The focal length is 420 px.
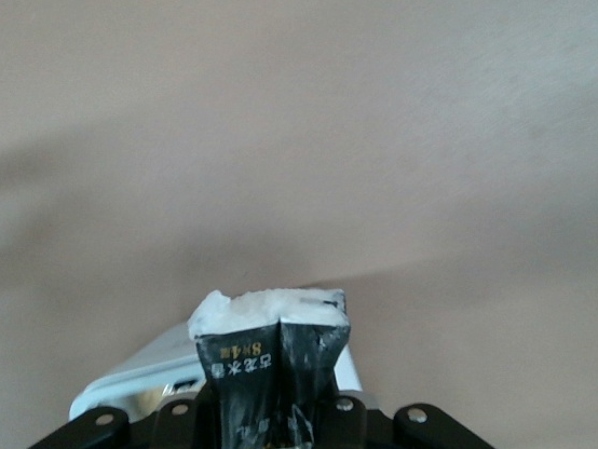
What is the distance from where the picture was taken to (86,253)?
0.359 meters

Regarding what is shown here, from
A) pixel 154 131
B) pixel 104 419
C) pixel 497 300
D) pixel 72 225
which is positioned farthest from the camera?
pixel 72 225

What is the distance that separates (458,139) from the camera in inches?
11.66

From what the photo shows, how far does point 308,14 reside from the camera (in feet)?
0.990

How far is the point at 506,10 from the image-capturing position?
27.9 centimetres

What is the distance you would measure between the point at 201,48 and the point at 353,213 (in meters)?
0.172

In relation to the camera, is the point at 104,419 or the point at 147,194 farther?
the point at 147,194

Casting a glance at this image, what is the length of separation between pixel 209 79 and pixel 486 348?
0.294 metres

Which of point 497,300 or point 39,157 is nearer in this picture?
point 497,300

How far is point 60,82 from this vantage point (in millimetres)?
342

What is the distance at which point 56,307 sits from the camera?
37.1 centimetres

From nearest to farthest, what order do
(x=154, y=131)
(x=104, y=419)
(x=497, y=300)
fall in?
(x=104, y=419) → (x=497, y=300) → (x=154, y=131)

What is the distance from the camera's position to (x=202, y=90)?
32.3 cm

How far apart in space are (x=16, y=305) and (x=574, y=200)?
467 millimetres

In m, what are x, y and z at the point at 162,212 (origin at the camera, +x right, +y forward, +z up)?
(-0.111, 0.342, 0.010)

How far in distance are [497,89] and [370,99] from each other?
3.44 inches

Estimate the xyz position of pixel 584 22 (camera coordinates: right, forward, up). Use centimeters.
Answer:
(19.1, 27.2, 13.5)

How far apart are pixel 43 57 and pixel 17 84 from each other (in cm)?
3.4

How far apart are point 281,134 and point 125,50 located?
0.468ft

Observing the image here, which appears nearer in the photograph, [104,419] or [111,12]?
[104,419]

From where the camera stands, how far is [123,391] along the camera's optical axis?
0.763ft

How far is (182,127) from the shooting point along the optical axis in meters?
0.329

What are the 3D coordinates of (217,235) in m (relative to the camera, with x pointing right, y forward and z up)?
(-0.065, 0.337, -0.009)
